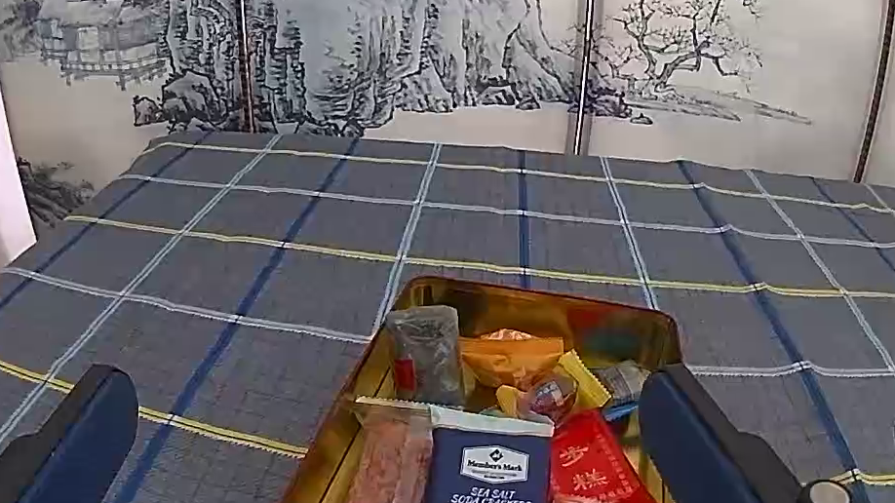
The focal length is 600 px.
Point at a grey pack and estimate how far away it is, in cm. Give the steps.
Position in the image: (426, 353)
Edges: (396, 361), (458, 354)
Size in the image = sqrt((458 - 396)^2 + (361 - 354)^2) = 62 px
Actual size: about 3.5 cm
Depth = focal length * actual size / size in the image = 600 * 3.5 / 62 = 33.9 cm
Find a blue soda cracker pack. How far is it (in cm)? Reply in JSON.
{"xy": [486, 493], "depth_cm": 23.7}
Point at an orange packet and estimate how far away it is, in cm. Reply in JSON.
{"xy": [510, 353], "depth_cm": 34.6}
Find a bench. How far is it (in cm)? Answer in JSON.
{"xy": [217, 274], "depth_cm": 47.9}
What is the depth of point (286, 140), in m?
0.772
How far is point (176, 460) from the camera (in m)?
0.301
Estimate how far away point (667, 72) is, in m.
0.788
